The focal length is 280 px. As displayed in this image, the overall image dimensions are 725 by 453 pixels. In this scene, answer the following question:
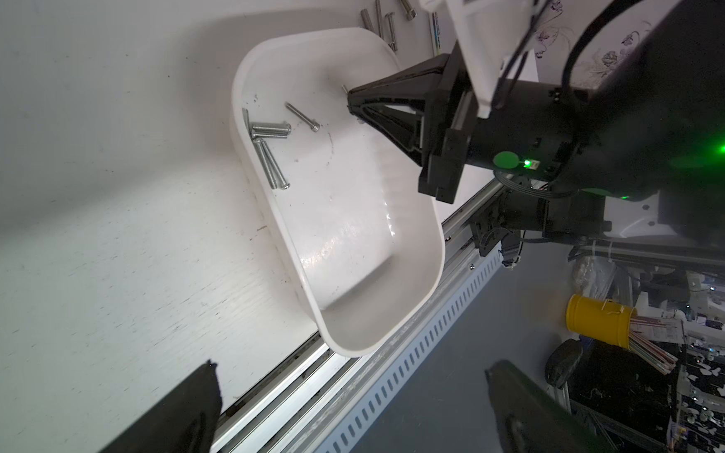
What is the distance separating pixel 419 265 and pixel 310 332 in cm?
13.5

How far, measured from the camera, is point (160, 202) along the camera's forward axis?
0.670 feet

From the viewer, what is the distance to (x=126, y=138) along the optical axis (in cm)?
19.0

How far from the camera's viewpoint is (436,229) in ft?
0.979

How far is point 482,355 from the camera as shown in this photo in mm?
490

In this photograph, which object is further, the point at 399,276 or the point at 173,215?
the point at 399,276

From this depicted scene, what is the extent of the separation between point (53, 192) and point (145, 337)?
0.355 feet

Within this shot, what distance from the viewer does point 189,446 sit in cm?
8.2

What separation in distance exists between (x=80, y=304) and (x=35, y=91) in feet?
0.417

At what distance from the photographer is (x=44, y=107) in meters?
0.166

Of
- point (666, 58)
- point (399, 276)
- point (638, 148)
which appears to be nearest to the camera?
point (666, 58)

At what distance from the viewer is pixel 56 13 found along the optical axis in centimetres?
16.5

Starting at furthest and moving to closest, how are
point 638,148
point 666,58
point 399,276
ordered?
point 399,276, point 638,148, point 666,58

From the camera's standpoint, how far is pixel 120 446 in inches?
2.45

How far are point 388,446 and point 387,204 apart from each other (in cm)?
29.1

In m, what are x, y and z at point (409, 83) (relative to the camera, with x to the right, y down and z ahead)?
(0.033, -0.094, 0.193)

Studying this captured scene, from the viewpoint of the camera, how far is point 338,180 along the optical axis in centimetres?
29.0

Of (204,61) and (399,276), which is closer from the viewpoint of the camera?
(204,61)

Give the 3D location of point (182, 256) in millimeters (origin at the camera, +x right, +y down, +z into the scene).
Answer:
(-140, 22, 215)

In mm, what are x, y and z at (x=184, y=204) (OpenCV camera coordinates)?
(-138, -16, 213)

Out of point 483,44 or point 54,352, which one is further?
point 54,352

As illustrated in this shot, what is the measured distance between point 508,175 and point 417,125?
0.075m

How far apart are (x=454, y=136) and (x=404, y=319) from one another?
0.565ft
